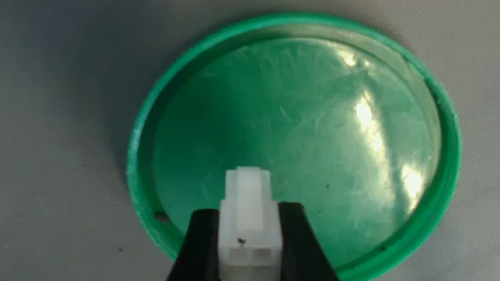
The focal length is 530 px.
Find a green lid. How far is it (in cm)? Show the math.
Location: (308, 130)
Endpoints: (138, 117), (458, 173)
Span in the image = sqrt((458 - 138)**2 + (173 - 117)**2) = 325 px
Physical span ~ 8.7 cm
Distance from the camera = focal length * physical span / span in the image = 530 * 8.7 / 325 = 14.2 cm
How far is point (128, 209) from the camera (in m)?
0.154
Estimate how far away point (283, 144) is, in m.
0.143
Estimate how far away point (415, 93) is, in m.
0.137
